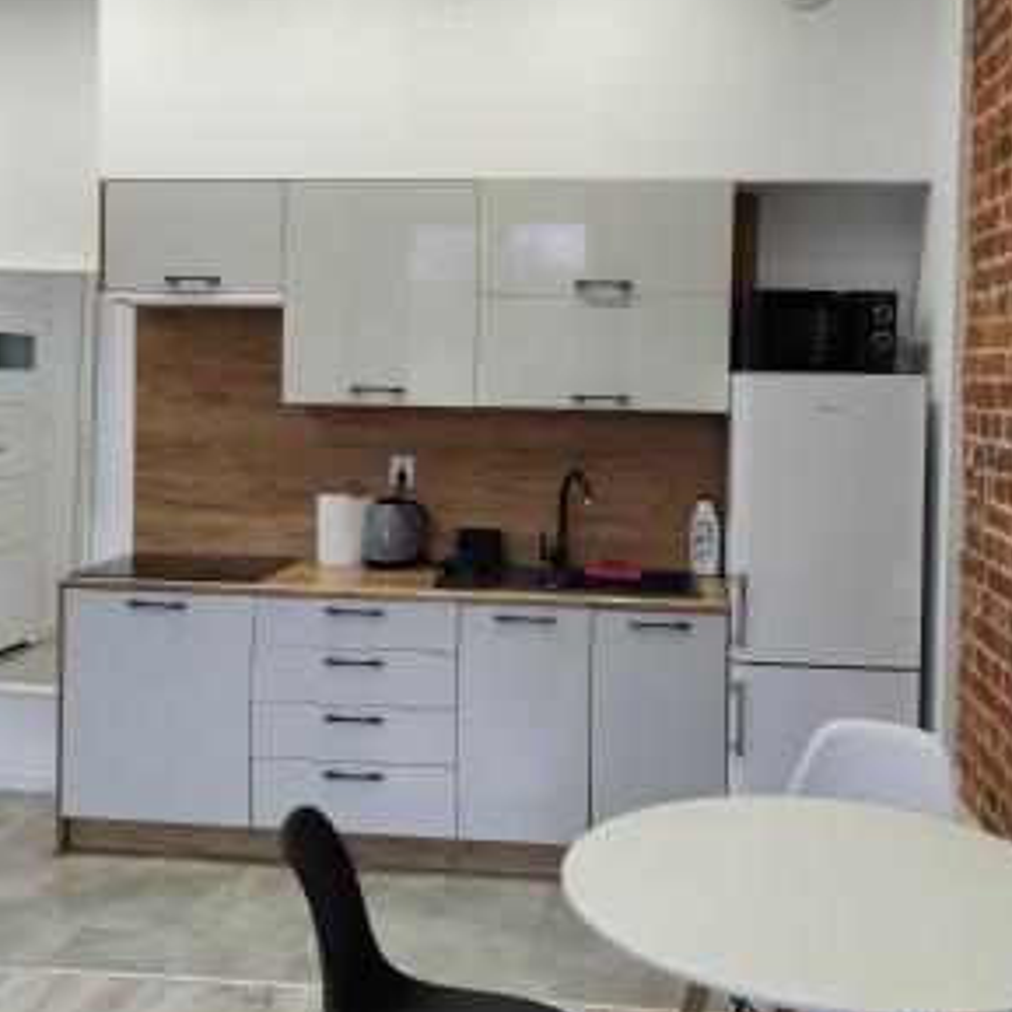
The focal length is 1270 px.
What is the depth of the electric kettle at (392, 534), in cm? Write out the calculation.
Edges: (396, 490), (396, 570)
Actual span ≈ 26.1 cm
Span in the image = 570 − 490 = 80 px
Distance from the camera = focal length × actual span / span in the image = 1270 × 26.1 / 80 = 414.3 cm
